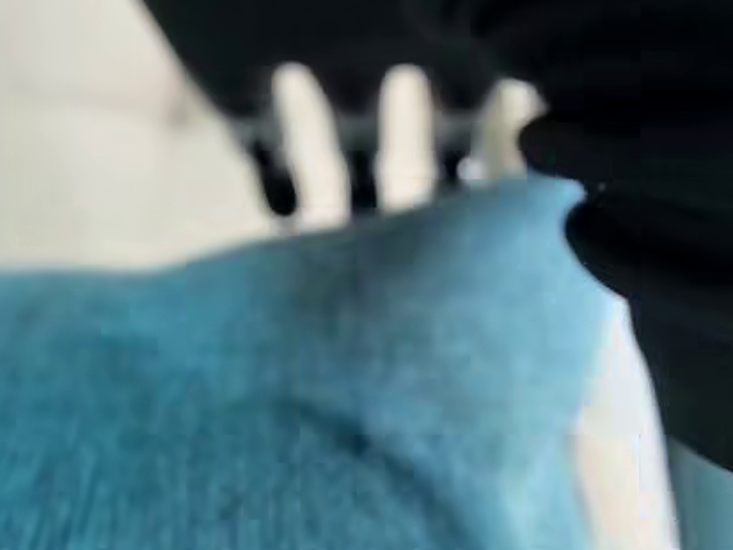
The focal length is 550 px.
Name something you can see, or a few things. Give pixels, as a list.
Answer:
- cushion (203,488)

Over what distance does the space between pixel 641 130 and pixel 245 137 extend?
87 millimetres

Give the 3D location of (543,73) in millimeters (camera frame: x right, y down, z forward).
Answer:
(21, -23, 65)

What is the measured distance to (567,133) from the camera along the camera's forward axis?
6.8 cm

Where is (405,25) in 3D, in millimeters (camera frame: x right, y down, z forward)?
(7, -43, 100)

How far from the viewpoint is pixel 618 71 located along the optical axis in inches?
2.32

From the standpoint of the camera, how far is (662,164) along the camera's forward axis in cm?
5.9

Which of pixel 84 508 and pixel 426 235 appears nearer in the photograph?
pixel 84 508

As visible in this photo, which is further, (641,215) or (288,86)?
(288,86)

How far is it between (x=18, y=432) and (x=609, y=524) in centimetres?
15.5

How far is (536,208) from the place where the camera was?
0.124m

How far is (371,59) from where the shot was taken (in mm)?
101

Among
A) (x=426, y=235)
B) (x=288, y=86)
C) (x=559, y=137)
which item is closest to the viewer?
(x=559, y=137)

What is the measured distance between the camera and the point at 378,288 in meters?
0.109

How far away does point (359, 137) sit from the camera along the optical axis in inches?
5.26

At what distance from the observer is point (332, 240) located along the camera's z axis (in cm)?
11.8

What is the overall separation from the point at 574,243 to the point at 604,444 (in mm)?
119

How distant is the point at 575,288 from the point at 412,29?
0.063 m
